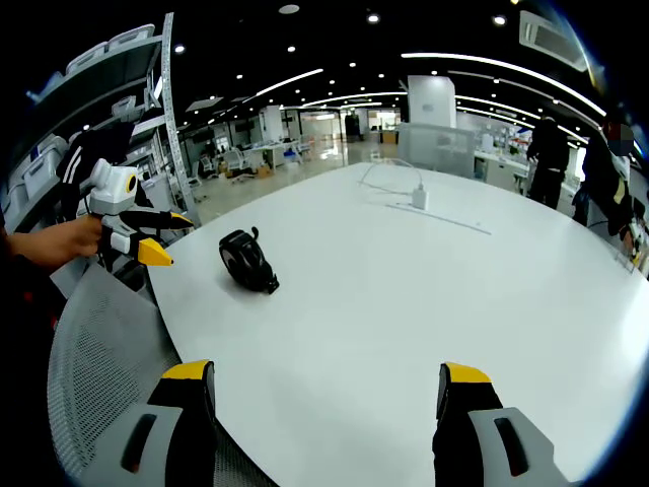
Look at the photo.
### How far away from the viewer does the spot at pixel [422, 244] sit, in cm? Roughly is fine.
The spot at pixel [422, 244] sits about 39 cm away.

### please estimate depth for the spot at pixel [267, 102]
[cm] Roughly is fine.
481 cm.

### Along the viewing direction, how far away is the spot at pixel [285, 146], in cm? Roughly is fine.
Close to 456 cm.

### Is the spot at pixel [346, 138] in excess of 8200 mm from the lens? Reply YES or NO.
NO

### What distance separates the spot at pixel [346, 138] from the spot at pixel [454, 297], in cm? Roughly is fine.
Straight line: 593 cm.

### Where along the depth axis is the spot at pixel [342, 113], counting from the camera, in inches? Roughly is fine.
That's 202 in.

